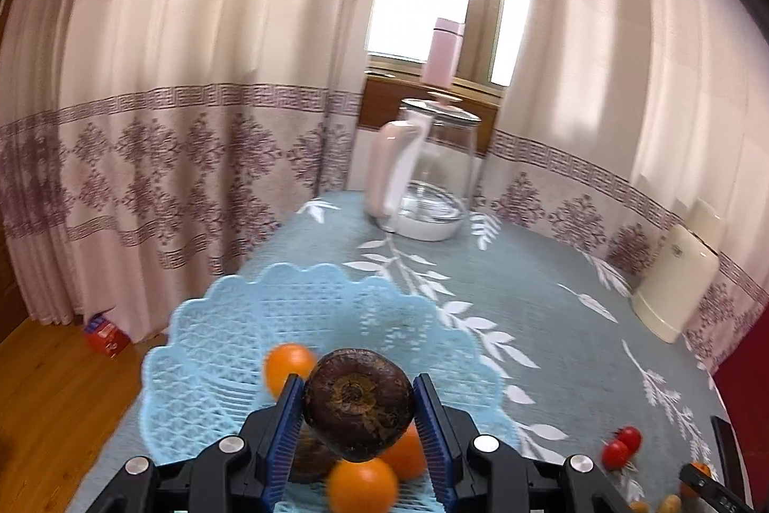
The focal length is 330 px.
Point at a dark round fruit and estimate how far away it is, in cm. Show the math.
Location: (358, 398)
Edges: (318, 362), (396, 440)
Size in the image = √((396 - 318)² + (440 - 362)²) = 110 px
Real size ≈ 3.9 cm
Depth = focal length × real size / size in the image = 330 × 3.9 / 110 = 11.7 cm
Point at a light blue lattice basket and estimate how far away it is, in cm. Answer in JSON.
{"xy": [202, 381], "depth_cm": 18.1}
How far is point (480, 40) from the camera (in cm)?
53.8
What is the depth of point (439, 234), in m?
0.454
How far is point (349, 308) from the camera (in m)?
0.259
